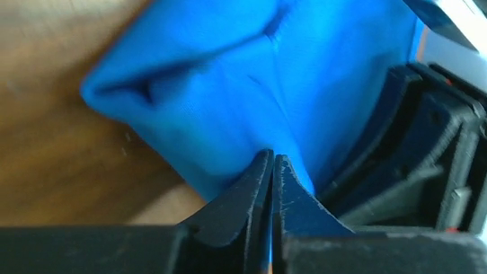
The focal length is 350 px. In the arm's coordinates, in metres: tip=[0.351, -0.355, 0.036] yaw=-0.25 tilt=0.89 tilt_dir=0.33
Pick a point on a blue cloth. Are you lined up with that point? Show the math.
Blue cloth: pixel (266, 47)
Going straight down, the gripper lands at: (242, 144)
Gap right in the picture ≈ 0.007 m
Gap up in the picture ≈ 0.046 m
Picture right, in the arm's axes = (cos(yaw), sin(yaw)) = (cos(-0.25), sin(-0.25)) = (0.969, -0.247)
Picture up, in the arm's axes = (-sin(yaw), cos(yaw)) = (0.247, 0.969)
Move = gap right * picture right + gap up * picture up = 0.007 * (0.969, -0.247) + 0.046 * (0.247, 0.969) = (0.018, 0.043) m
New position = tip + move = (0.351, -0.355) + (0.018, 0.043) = (0.369, -0.312) m
Length of the move = sqrt(0.018^2 + 0.043^2) = 0.047 m
Lined up (within 0.02 m)? 0.047 >= 0.02, so no
